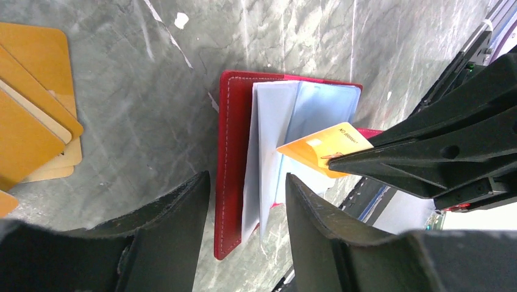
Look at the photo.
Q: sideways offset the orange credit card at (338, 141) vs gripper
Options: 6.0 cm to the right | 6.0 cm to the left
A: 6.0 cm to the right
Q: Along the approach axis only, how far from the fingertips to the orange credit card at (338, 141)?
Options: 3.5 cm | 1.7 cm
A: 3.5 cm
